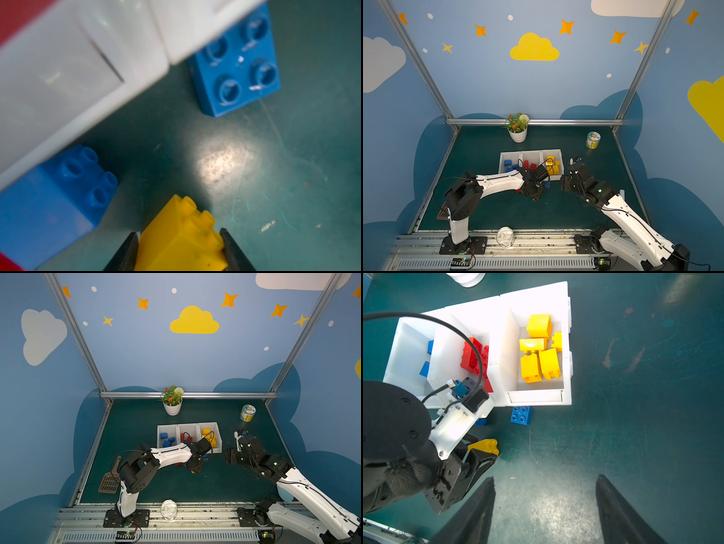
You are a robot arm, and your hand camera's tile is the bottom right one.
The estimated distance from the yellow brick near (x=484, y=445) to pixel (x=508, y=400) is 82 millimeters.
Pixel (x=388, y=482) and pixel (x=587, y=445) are 249 millimeters apart.
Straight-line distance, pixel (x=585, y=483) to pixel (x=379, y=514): 433 millimeters.
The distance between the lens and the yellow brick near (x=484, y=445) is 257 millimeters.
